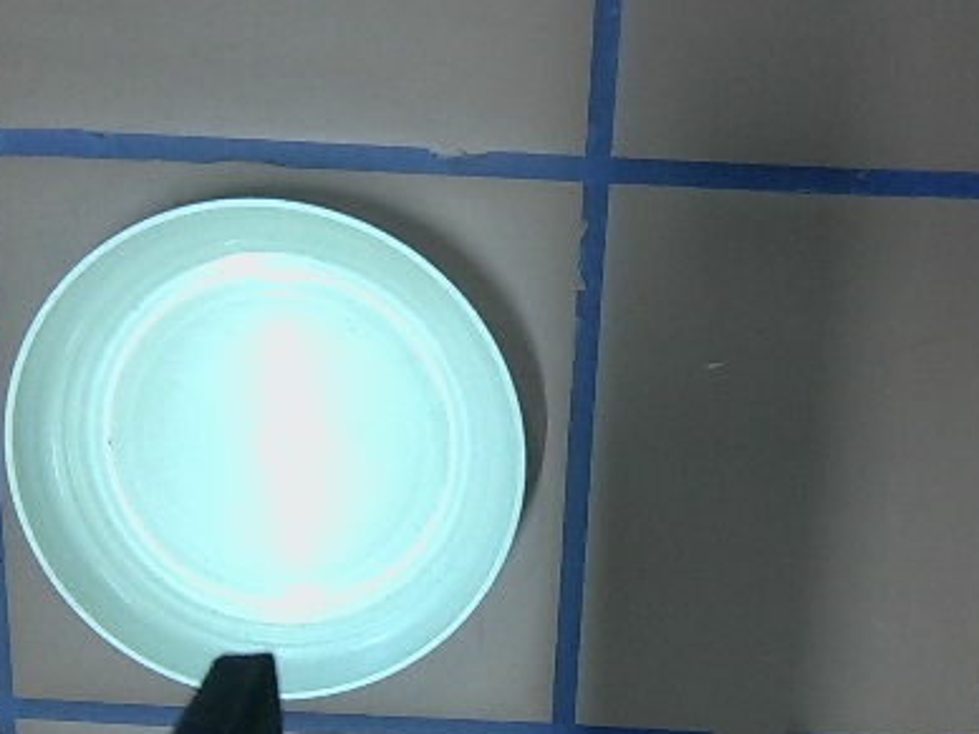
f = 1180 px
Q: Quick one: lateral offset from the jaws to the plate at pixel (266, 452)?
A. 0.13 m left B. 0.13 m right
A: A. 0.13 m left
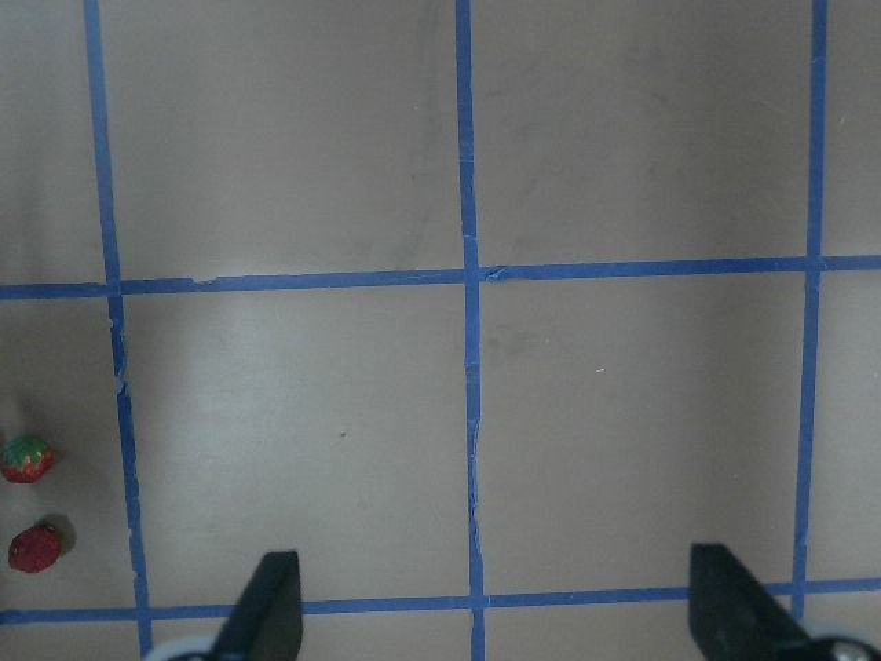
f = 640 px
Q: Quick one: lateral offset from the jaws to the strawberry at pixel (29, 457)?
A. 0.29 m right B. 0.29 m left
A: B. 0.29 m left
